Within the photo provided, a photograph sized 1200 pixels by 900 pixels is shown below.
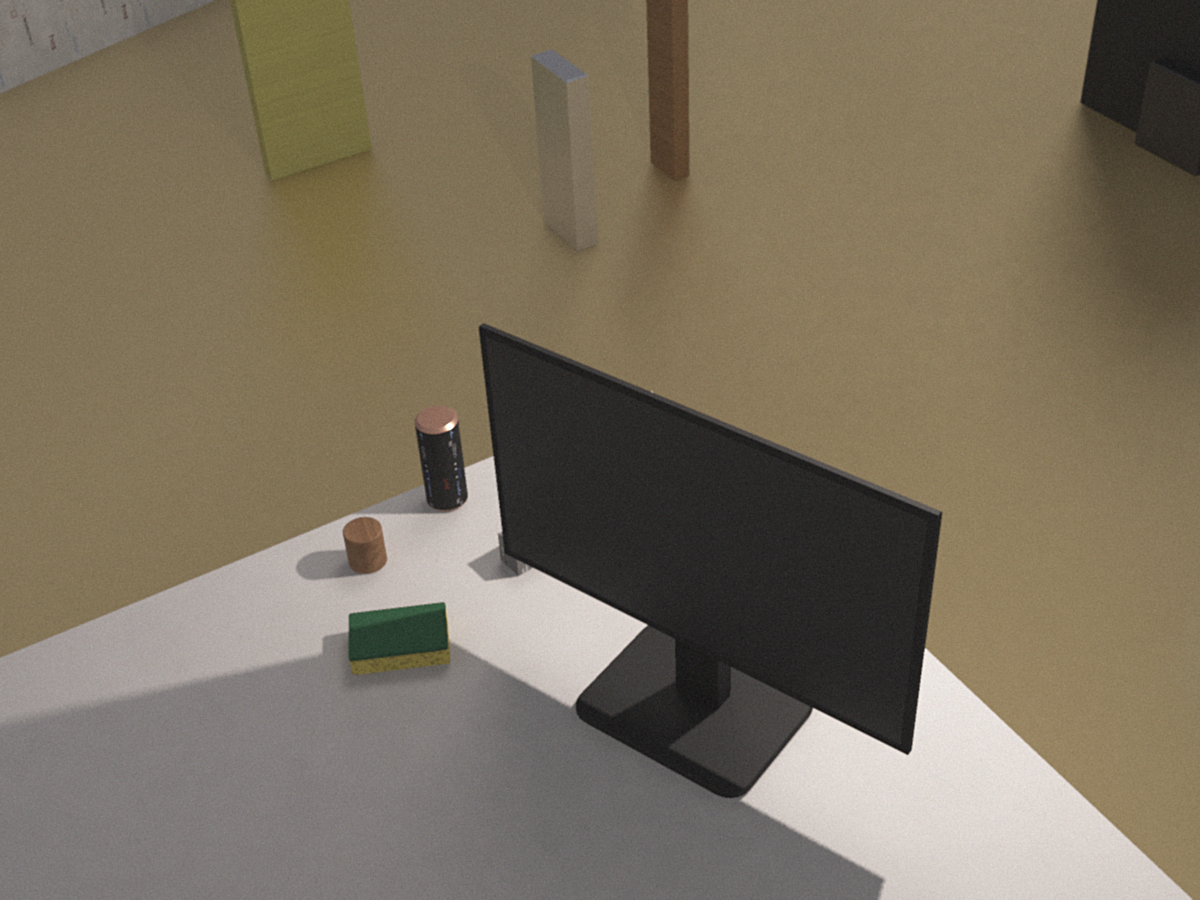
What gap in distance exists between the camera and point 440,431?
1.877m

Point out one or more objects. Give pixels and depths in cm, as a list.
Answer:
- monitor (710,567): 153.7 cm
- cylinder (365,545): 185.1 cm

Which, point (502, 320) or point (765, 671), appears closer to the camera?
point (765, 671)

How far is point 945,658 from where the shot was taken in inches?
111.44

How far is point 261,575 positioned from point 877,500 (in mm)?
854

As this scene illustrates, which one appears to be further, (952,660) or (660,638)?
(952,660)

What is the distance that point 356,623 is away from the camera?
69.99 inches

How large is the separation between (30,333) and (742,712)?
8.673ft

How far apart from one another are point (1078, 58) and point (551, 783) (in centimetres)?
365.8

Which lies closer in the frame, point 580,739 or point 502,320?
point 580,739

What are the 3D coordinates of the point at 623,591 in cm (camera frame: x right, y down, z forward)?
(2.5, 15.0, 165.1)

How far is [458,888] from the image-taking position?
1534mm

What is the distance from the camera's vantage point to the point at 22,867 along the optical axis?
1576 mm

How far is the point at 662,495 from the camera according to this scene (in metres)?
1.521

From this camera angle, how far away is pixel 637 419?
1.481m

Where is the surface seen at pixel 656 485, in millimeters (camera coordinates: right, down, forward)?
(55, 35, 1518)

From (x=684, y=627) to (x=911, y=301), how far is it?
224.5 centimetres

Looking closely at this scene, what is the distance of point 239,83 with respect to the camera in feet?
15.562
